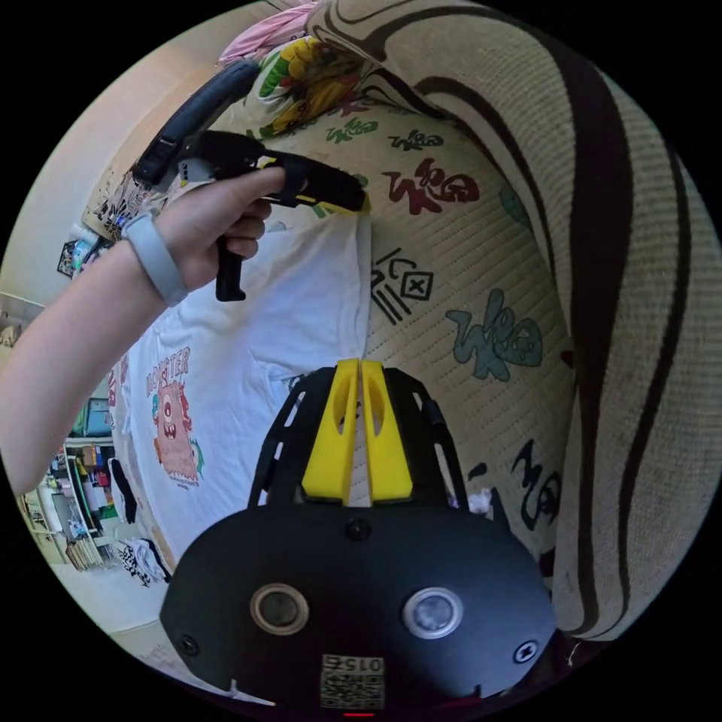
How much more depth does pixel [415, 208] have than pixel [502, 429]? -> Estimated 50 mm.
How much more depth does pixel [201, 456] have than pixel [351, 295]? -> Estimated 38 mm.
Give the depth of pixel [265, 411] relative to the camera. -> 222 mm.
